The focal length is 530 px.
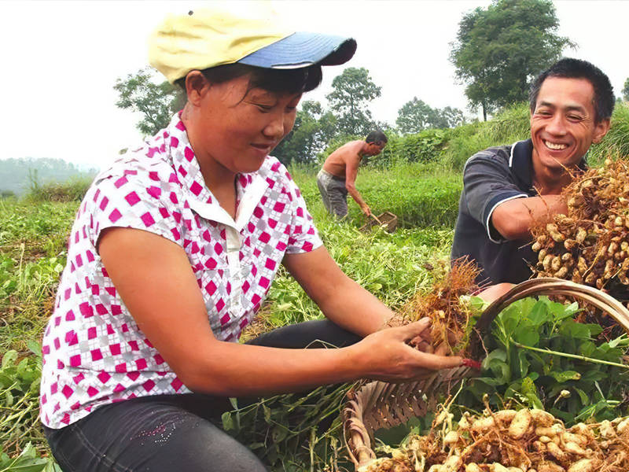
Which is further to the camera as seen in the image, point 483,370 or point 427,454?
point 483,370

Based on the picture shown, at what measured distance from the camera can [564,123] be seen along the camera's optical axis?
2.14m

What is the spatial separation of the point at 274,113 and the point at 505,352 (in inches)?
34.2

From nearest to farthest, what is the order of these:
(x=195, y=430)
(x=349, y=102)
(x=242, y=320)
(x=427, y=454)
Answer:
(x=427, y=454)
(x=195, y=430)
(x=242, y=320)
(x=349, y=102)

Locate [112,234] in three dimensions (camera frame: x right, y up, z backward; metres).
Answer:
(-0.46, 0.00, -1.21)

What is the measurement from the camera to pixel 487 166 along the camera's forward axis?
7.39 feet

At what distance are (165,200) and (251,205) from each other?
0.32 metres

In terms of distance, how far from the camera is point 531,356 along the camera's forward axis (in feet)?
4.64

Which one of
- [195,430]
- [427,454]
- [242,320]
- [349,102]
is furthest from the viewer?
[349,102]

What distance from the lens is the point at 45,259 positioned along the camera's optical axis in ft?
14.3

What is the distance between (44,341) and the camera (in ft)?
4.81

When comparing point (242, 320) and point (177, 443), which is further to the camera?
point (242, 320)

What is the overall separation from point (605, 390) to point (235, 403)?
3.49 feet

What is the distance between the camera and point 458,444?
102 cm

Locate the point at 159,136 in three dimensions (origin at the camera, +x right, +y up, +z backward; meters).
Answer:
(-0.41, 0.26, -1.42)

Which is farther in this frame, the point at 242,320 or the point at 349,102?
the point at 349,102

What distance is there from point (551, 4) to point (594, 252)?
160 feet

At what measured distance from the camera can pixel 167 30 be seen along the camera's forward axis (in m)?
1.29

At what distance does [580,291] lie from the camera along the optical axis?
1214 mm

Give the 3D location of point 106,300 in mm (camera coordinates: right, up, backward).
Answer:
(-515, -159, -1325)

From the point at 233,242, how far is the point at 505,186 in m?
1.20

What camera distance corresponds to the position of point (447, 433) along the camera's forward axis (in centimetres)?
103

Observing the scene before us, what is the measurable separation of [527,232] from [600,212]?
1.12ft
